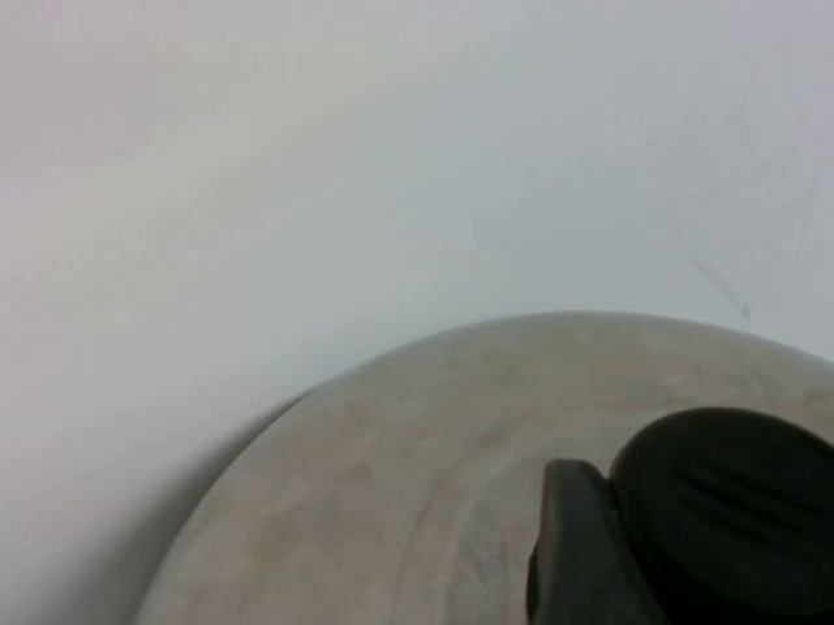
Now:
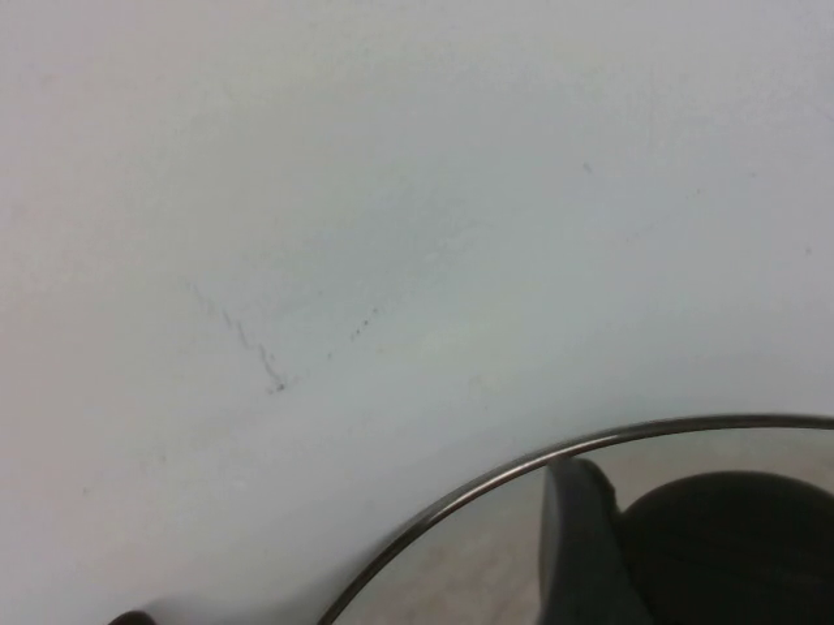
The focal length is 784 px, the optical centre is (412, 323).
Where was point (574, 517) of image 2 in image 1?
on the gripper
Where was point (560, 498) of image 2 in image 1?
on the gripper
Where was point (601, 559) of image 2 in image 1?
on the gripper
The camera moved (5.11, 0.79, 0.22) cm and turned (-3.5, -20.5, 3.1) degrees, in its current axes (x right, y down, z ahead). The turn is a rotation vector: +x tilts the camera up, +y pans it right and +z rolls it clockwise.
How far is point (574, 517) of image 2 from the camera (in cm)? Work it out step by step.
Match in image 1: it moves with the camera, so can't triangulate
Depth ~ 9.3 cm
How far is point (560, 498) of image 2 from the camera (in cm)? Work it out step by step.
Match in image 1: it moves with the camera, so can't triangulate
Depth ~ 10.1 cm
